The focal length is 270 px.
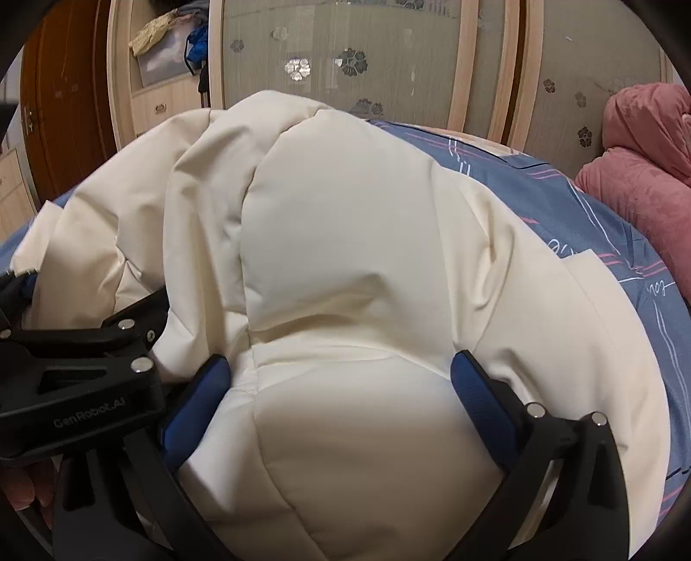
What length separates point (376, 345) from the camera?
10.1 centimetres

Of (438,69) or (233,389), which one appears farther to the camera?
(438,69)

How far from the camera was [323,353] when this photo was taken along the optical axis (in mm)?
98

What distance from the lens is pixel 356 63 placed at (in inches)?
22.47

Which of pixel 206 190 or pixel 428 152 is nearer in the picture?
pixel 206 190

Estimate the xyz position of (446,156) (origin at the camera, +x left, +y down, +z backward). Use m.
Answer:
(-0.185, -0.222, -0.408)

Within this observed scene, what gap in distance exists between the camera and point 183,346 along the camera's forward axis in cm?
7.8

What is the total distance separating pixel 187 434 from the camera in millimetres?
61

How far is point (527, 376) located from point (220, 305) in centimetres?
11.9

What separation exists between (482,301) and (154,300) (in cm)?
13.7

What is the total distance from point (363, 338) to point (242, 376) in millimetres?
51

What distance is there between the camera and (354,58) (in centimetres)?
55.9

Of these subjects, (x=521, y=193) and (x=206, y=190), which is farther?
(x=521, y=193)

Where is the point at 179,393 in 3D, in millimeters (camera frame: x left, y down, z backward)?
(53, 37, -70)

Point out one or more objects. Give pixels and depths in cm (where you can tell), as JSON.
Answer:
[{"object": "pink fluffy blanket", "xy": [639, 173]}, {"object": "coat", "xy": [346, 242], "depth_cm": 8.6}]

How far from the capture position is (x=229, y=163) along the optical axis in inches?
3.19

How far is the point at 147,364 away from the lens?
0.06 m

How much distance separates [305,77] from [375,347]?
2.711 ft
